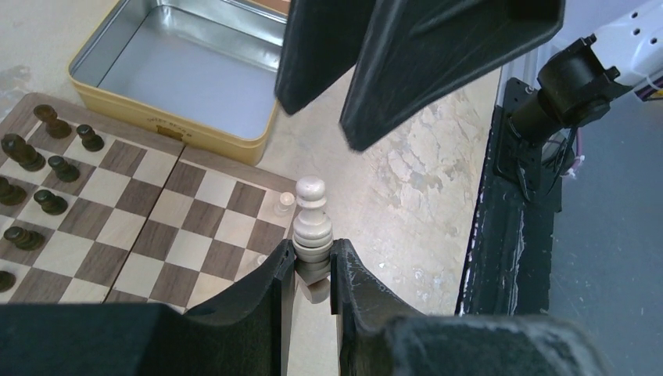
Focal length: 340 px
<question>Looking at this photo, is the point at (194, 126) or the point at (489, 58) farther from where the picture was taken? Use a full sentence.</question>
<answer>As for the point at (194, 126) and the point at (489, 58), the farther away is the point at (194, 126).</answer>
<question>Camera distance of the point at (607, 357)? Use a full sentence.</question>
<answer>Seen from the camera, the point at (607, 357) lies at a depth of 39.7 centimetres.</answer>
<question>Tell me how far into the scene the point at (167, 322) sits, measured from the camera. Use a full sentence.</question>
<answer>The estimated depth of the point at (167, 322) from the camera is 3.3 centimetres.</answer>
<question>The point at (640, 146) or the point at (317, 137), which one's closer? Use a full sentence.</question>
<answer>When the point at (317, 137) and the point at (640, 146) are compared by distance to the camera, the closer is the point at (317, 137).</answer>
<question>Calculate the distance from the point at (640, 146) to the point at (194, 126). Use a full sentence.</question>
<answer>The 3D distance between the point at (640, 146) and the point at (194, 126) comes to 72.0 centimetres.</answer>
